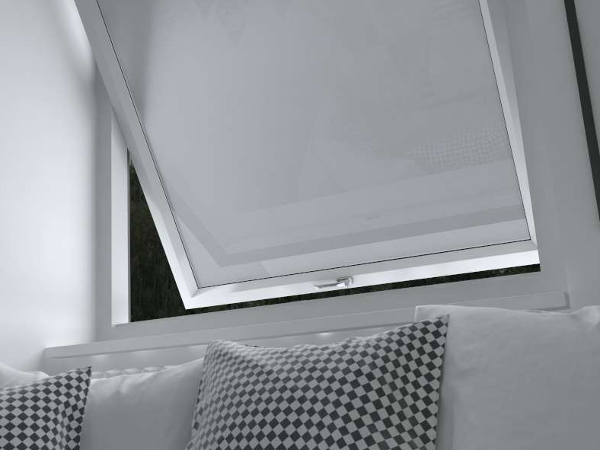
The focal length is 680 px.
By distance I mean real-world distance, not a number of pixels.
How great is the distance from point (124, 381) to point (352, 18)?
3.88 ft

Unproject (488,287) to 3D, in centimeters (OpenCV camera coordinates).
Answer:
(44, 15, 160)

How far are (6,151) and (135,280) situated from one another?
582 cm

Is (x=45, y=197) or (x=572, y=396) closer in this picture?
(x=572, y=396)

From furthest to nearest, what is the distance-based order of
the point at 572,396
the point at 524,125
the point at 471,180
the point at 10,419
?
1. the point at 471,180
2. the point at 524,125
3. the point at 10,419
4. the point at 572,396

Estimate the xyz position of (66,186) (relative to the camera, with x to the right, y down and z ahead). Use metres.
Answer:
(-0.75, -0.12, 2.13)

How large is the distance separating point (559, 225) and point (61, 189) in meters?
1.47

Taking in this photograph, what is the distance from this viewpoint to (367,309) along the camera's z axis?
1730 millimetres

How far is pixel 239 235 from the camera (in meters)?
2.32

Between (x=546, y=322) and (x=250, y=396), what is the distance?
0.49 meters

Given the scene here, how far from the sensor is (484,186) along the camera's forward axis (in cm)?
195

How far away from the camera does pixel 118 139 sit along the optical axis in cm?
230

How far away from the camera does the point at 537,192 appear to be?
159 centimetres

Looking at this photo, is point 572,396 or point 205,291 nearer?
point 572,396

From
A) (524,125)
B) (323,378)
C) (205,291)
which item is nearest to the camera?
(323,378)

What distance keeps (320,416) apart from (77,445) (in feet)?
1.67

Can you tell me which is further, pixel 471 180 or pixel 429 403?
pixel 471 180

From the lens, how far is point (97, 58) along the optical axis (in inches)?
88.8

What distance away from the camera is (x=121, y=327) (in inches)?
82.6

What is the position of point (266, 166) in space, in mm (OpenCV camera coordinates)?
(-108, -190, 2190)

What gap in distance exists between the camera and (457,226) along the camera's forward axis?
2.02m

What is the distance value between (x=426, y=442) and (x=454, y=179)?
3.55 ft

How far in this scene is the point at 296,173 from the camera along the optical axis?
7.09 ft
